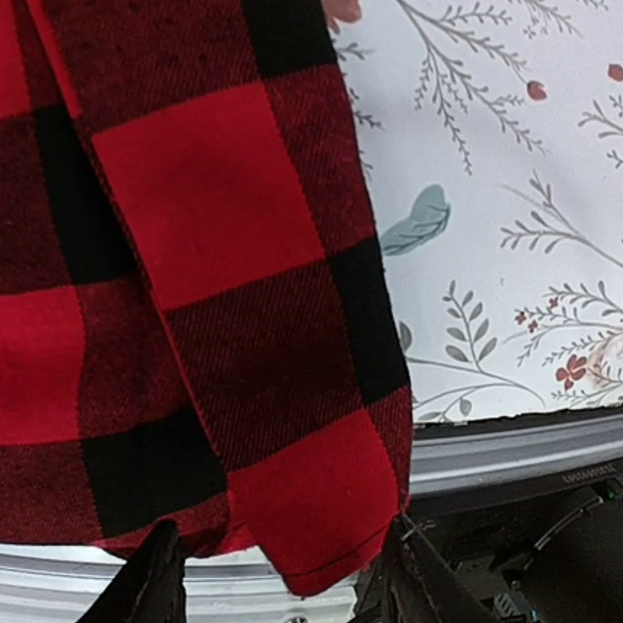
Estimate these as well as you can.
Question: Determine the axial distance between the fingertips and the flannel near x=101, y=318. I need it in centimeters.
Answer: 3.4 cm

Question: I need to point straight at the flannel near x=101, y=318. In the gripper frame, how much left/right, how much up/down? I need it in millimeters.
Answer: 42 mm to the left, 34 mm up

